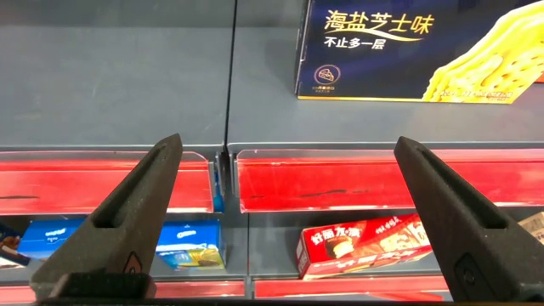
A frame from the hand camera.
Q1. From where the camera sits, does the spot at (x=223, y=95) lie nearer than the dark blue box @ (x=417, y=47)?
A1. no

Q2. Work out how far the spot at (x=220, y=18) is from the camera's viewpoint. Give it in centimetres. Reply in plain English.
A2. Depth: 26.4 centimeters.

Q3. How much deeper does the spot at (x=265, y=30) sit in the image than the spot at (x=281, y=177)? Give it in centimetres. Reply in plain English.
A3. The gap is 6.8 centimeters.

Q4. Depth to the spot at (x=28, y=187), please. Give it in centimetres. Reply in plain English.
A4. I'd say 18.6 centimeters.

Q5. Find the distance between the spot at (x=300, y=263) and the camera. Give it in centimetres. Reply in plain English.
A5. It's about 50.8 centimeters away.

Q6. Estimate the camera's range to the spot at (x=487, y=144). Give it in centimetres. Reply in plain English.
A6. Looks like 19.2 centimeters.

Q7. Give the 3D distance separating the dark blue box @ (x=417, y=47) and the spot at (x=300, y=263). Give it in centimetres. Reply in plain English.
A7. ~43.3 centimeters

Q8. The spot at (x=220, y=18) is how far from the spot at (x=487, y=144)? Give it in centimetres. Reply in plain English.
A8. I get 24.5 centimeters.

